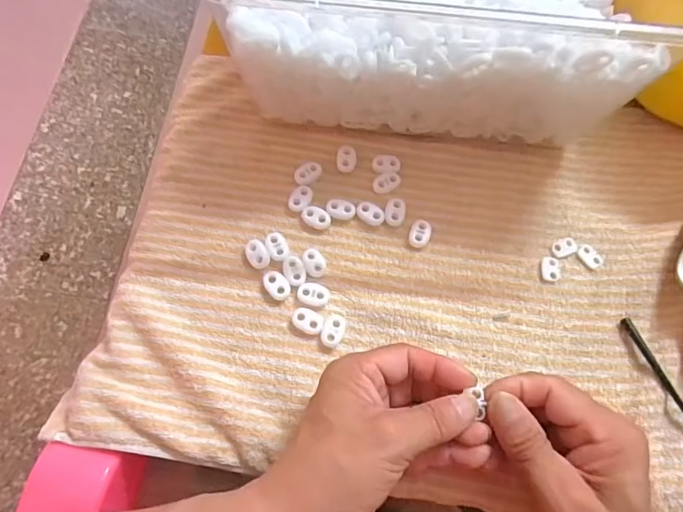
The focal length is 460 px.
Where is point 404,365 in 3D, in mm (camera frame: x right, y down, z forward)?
(37, 65, 269)

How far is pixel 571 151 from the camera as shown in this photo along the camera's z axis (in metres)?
0.380

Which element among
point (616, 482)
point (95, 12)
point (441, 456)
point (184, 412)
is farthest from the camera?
point (95, 12)

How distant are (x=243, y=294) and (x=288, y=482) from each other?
13.9 cm

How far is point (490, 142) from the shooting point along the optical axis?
378 mm

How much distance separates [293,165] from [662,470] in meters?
0.331

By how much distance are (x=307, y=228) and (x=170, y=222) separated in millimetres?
102

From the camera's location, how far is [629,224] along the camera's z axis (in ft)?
1.175

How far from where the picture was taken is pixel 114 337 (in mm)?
307

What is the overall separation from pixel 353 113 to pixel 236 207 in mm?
114

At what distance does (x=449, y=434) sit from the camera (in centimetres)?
24.4

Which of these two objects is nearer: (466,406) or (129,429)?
(466,406)

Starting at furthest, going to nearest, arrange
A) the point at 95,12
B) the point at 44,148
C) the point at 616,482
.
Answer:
the point at 95,12
the point at 44,148
the point at 616,482

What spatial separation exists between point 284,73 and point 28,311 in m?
0.764

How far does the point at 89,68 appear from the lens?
1.006 m

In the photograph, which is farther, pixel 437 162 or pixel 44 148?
pixel 44 148

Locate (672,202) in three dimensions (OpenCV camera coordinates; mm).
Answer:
(263, -42, 363)

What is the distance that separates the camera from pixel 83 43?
104.1 cm

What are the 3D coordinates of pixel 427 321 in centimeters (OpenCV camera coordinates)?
(6.1, 4.6, 32.3)

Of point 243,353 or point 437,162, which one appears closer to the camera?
point 243,353

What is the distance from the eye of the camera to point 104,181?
3.013ft

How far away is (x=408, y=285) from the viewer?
334 mm

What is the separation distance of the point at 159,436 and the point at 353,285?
160mm
